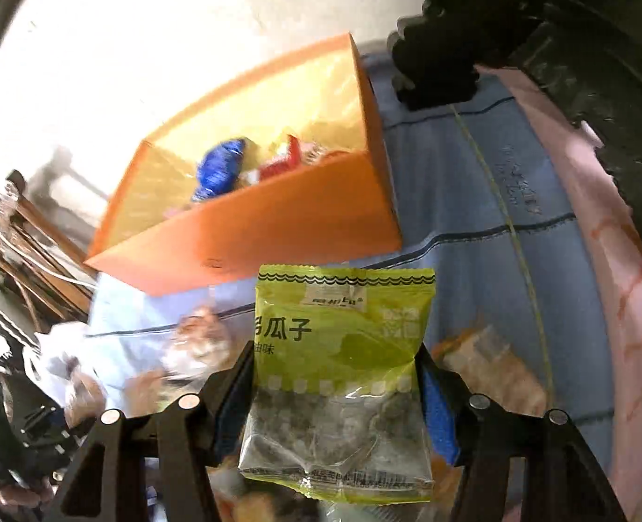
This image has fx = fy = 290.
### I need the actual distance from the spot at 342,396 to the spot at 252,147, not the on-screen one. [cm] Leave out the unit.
34.6

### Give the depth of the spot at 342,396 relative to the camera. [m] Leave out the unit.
0.090

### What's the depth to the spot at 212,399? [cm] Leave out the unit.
7.4

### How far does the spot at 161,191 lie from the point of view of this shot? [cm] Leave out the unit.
36.0

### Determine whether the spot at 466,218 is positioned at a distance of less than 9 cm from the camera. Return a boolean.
false

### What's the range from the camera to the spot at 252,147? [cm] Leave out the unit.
35.6

